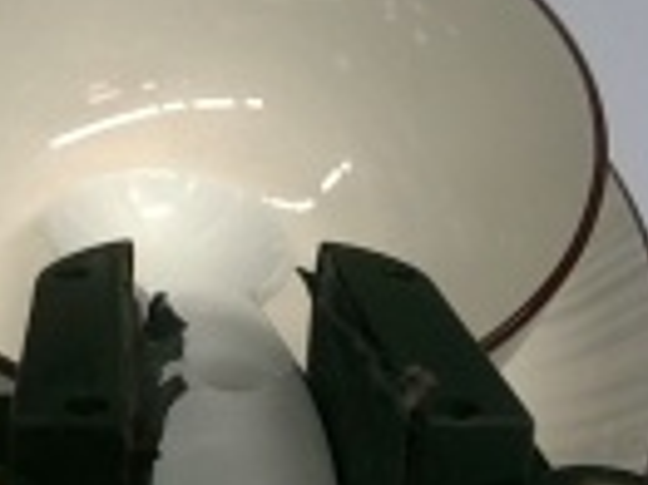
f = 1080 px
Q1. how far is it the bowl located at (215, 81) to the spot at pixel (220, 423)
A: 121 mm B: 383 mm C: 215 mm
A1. A

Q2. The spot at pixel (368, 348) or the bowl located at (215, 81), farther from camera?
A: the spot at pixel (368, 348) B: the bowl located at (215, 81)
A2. B

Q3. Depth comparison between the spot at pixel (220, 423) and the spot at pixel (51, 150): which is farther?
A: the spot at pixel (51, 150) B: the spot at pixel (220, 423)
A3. A

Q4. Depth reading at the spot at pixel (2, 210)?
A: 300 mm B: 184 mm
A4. B

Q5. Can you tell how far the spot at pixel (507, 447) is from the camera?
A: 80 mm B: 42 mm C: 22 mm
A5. A

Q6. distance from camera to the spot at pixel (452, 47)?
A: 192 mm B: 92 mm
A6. A

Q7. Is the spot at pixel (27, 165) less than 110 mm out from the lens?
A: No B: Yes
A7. A

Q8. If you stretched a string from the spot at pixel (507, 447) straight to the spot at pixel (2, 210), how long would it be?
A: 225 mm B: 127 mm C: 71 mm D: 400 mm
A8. B

